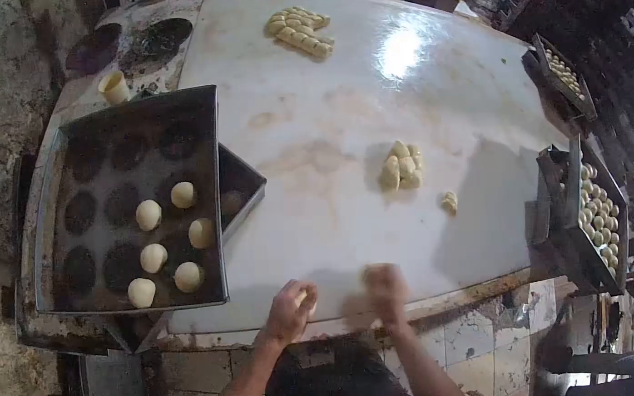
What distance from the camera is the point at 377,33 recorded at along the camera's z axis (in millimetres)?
827

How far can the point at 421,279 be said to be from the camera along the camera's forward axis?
55.0 centimetres

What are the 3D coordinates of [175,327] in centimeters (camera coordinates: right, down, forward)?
(-27.0, 23.5, 43.4)

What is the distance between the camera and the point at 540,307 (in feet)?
4.92

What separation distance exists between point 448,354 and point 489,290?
1088 millimetres

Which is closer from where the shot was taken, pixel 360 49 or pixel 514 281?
pixel 514 281

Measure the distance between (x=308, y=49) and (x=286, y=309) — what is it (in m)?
0.69

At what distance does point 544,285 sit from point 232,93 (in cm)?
246.1

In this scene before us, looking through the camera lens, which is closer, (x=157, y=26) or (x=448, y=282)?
(x=448, y=282)

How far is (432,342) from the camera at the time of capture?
140.6cm

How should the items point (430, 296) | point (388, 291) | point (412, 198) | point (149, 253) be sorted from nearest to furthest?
point (149, 253) → point (388, 291) → point (430, 296) → point (412, 198)

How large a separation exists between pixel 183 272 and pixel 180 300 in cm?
4.8

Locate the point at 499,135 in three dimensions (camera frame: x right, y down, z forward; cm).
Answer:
(58.7, -21.7, 75.3)

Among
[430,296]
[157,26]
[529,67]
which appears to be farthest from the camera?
[529,67]

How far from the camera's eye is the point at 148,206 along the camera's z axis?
42.6cm

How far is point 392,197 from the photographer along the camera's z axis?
0.61 meters

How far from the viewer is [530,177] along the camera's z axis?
71.7 cm

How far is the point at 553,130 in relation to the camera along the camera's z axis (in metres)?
0.84

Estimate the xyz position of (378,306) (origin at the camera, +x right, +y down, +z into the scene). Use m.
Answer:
(0.111, 0.199, 0.476)

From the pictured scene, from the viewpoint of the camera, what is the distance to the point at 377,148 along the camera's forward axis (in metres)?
0.65

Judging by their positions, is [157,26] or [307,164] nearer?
[307,164]

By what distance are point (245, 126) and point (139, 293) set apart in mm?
426

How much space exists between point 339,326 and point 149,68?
2.834ft
